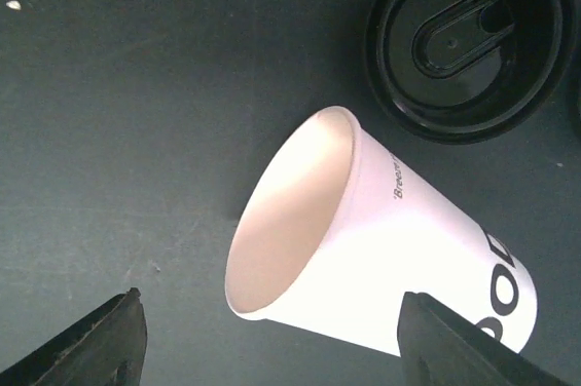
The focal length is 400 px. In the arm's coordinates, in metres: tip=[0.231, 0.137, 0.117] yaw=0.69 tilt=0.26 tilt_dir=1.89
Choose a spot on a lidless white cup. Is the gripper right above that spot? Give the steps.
Lidless white cup: at (343, 231)
Spot straight below the gripper: (251, 199)
Gap right in the picture ≈ 0.023 m
Gap up in the picture ≈ 0.012 m (measured parallel to the ground, though from here the point appears below the landing spot)
Picture right, in the arm's axes = (cos(yaw), sin(yaw)) = (cos(0.69), sin(0.69)) = (0.771, 0.637)
Picture up, in the arm's axes = (-sin(yaw), cos(yaw)) = (-0.637, 0.771)
Move = gap right × picture right + gap up × picture up = 0.023 × (0.771, 0.637) + 0.012 × (-0.637, 0.771) = (0.010, 0.024) m
Target = tip + move = (0.231, 0.137) + (0.010, 0.024) = (0.241, 0.161) m
Distance to move = √(0.010² + 0.024²) = 0.026 m
Lined up (within 0.02 m)? 0.026 ≥ 0.02, so no
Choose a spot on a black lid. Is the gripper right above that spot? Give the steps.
Black lid: at (469, 36)
Spot straight below the gripper: (251, 199)
Gap right in the picture ≈ 0.106 m
Gap up in the picture ≈ 0.076 m
Picture right, in the arm's axes = (cos(yaw), sin(yaw)) = (cos(0.69), sin(0.69)) = (0.771, 0.637)
Picture up, in the arm's axes = (-sin(yaw), cos(yaw)) = (-0.637, 0.771)
Move = gap right × picture right + gap up × picture up = 0.106 × (0.771, 0.637) + 0.076 × (-0.637, 0.771) = (0.033, 0.126) m
Target = tip + move = (0.231, 0.137) + (0.033, 0.126) = (0.264, 0.263) m
Distance to move = √(0.033² + 0.126²) = 0.130 m
Lined up (within 0.02 m)? 0.130 ≥ 0.02, so no
